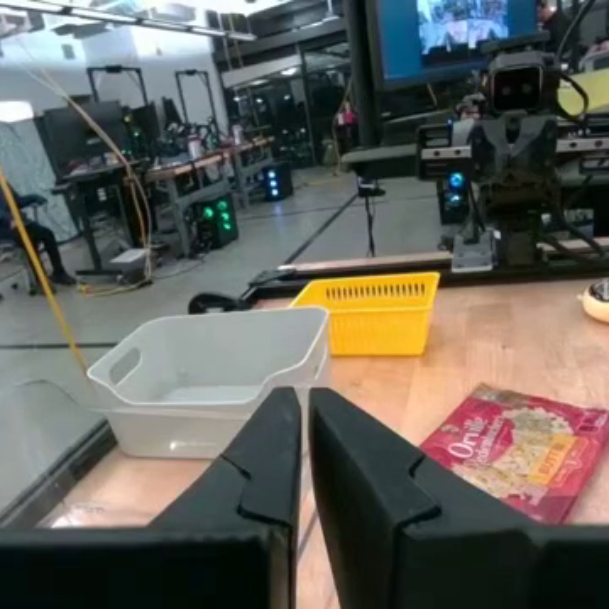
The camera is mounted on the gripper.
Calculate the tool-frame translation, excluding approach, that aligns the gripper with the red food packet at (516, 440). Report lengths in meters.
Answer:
right by 0.177, down by 0.160
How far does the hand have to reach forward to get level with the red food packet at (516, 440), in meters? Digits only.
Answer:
0.231
